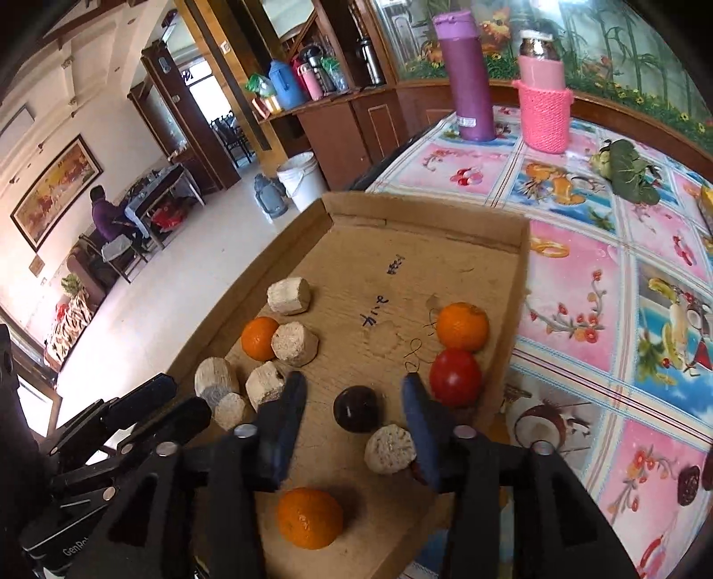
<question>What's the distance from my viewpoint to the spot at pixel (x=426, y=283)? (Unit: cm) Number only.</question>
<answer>19.9</answer>
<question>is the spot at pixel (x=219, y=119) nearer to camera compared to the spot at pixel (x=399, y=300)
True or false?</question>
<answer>false</answer>
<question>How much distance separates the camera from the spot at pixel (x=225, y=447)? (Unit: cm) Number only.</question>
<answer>6.6</answer>
